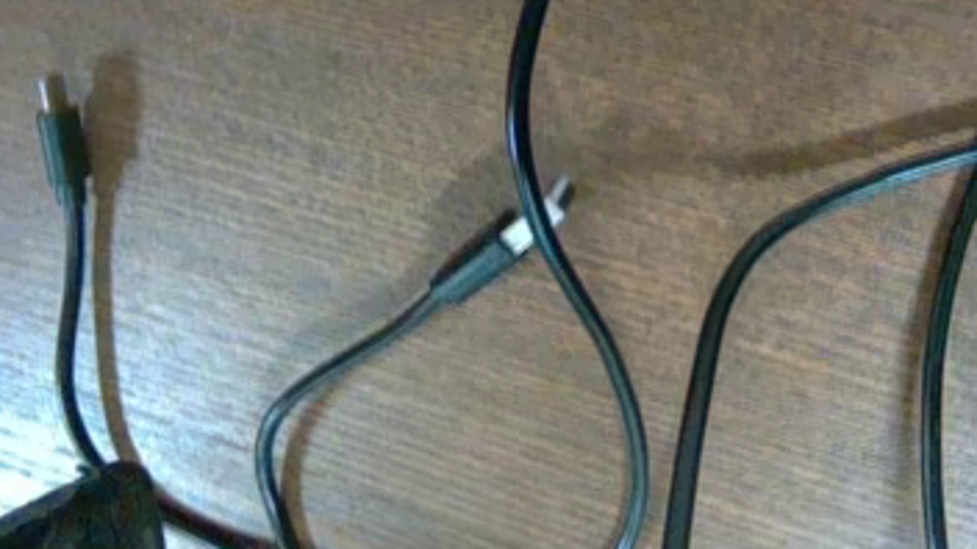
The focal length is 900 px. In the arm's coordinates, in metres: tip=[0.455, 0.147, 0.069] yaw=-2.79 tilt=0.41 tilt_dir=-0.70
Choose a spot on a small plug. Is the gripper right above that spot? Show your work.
Small plug: pixel (56, 120)
Going straight down, the gripper lands at: (687, 346)
Gap right in the image ≈ -0.133 m
Gap up in the image ≈ 0.041 m
Image right, in the arm's axes = (cos(yaw), sin(yaw)) = (cos(-2.79), sin(-2.79)) = (-0.939, -0.344)
Image up, in the arm's axes = (-sin(yaw), cos(yaw)) = (0.344, -0.939)
Move = gap right · image right + gap up · image up = -0.133 · (-0.939, -0.344) + 0.041 · (0.344, -0.939) = (0.139, 0.007) m
New position = tip + move = (0.455, 0.147) + (0.139, 0.007) = (0.594, 0.154) m
Length of the move = √(0.139² + 0.007²) = 0.139 m
Lined up (within 0.02 m)? 0.139 ≥ 0.02, so no
